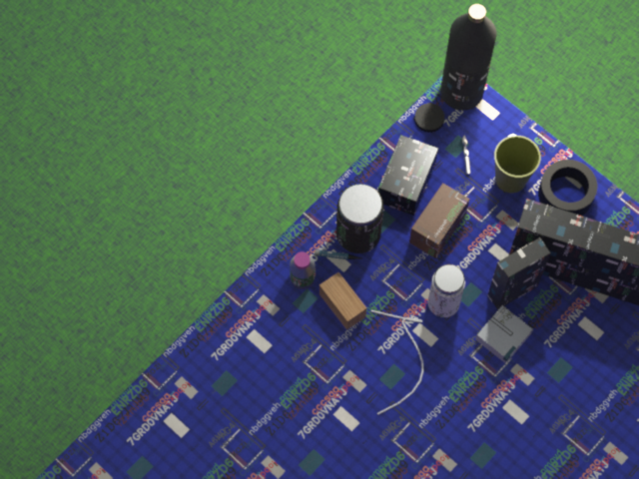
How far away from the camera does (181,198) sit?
3.734 metres

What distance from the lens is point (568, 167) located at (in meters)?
2.951

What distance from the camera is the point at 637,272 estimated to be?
9.054ft

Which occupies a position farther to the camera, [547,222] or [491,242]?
[491,242]

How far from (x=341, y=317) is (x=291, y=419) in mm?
213

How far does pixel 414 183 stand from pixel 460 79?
0.222 metres

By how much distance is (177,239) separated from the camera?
3.691 m

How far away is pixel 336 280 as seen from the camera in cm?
285.7

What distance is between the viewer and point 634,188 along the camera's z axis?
3748mm

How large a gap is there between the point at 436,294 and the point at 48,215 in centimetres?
128.9

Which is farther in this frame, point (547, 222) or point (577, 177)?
point (577, 177)

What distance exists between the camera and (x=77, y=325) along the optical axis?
3.607m

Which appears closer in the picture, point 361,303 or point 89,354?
point 361,303

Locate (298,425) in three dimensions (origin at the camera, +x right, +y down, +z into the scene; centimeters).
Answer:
(-4.0, 34.4, 280.2)

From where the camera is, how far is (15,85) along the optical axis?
12.633 ft

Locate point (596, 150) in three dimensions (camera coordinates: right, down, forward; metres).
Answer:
(0.692, -0.223, 3.787)

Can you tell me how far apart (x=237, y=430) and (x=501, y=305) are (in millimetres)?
553
